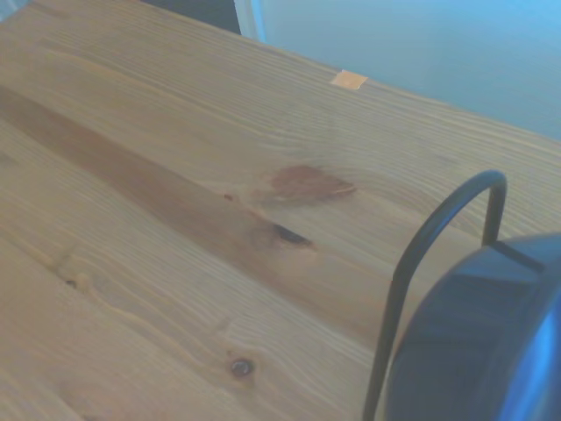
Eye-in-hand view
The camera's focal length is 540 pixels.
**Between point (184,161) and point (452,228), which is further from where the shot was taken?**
point (184,161)

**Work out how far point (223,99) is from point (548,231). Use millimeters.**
~220 millimeters

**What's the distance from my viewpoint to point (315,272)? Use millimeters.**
~286 millimeters

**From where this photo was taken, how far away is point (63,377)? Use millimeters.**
~271 millimeters

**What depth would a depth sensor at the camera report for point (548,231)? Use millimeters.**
~282 millimeters

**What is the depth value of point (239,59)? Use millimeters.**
~401 millimeters

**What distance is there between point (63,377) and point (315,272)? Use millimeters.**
~137 millimeters

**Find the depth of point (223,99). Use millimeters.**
~377 millimeters

